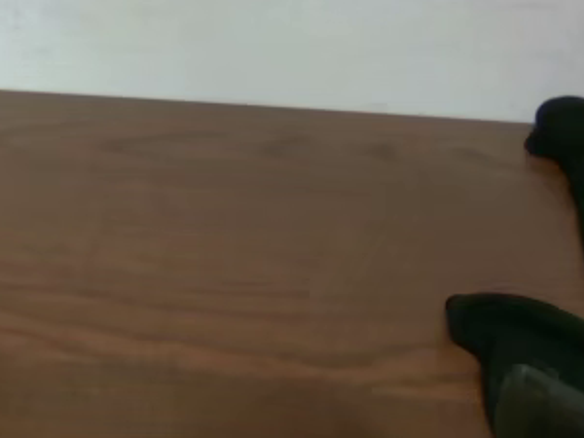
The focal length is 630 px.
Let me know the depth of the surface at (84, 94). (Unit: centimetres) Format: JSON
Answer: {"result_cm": 60.1}
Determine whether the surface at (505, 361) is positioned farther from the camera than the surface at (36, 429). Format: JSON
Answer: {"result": true}
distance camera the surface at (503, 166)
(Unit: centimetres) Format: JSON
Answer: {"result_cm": 55.7}
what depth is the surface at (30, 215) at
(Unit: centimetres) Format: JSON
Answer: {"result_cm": 42.0}
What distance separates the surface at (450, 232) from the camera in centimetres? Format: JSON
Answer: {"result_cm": 46.1}
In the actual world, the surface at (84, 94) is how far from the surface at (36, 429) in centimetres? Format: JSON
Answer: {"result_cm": 40.1}
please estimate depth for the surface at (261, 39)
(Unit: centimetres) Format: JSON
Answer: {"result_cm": 57.7}
